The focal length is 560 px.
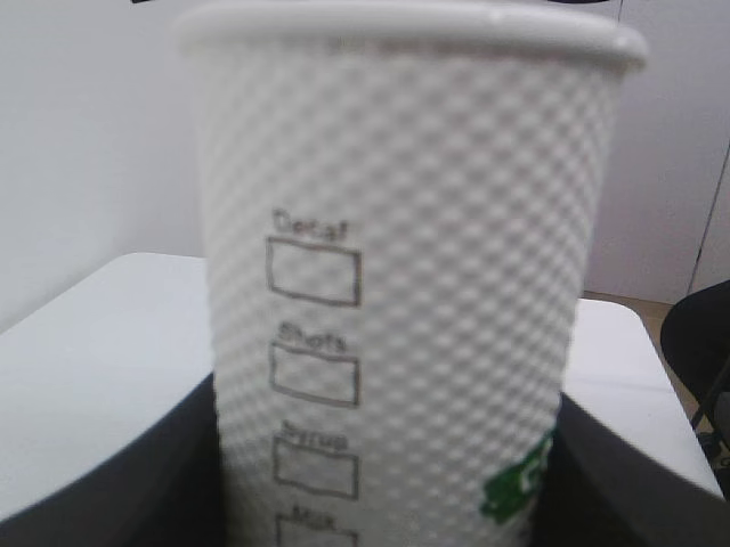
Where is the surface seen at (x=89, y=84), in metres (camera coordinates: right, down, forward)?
(-0.281, -0.174, 0.578)

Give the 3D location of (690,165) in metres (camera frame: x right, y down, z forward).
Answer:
(0.836, -0.229, 1.454)

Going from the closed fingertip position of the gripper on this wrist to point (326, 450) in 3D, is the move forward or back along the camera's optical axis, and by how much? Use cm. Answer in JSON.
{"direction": "back", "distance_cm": 4.3}

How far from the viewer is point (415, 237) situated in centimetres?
6.7

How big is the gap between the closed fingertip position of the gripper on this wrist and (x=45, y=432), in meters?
0.364

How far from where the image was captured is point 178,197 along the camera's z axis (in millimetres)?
747

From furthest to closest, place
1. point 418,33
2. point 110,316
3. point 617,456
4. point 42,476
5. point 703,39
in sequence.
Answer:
point 703,39
point 110,316
point 42,476
point 617,456
point 418,33

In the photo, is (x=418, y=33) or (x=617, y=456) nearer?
(x=418, y=33)

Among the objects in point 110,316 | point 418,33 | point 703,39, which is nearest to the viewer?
point 418,33

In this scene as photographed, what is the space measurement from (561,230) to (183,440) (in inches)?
2.48

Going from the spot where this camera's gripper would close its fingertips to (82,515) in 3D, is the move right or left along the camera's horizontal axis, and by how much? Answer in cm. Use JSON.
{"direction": "left", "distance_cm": 3.6}

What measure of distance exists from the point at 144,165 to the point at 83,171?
95mm

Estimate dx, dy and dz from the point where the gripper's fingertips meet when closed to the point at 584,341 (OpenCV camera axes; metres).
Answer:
(0.203, 0.049, 0.406)

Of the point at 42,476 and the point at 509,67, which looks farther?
the point at 42,476

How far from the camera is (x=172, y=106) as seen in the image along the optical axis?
0.705 metres

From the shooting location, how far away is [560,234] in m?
0.072

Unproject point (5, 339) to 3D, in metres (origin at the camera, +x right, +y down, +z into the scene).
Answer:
(-0.315, 0.074, 0.496)

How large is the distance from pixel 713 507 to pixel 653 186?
161.2cm

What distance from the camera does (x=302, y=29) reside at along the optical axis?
0.203ft

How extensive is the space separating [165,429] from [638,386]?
1.512ft

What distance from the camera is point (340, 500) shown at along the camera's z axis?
3.14 inches

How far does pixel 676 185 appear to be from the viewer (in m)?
1.481

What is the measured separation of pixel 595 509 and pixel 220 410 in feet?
0.184

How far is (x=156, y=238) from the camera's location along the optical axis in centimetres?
72.6

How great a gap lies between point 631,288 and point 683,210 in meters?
0.260

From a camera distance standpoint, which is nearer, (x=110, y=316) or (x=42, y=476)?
(x=42, y=476)

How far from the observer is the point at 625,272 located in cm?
160.7
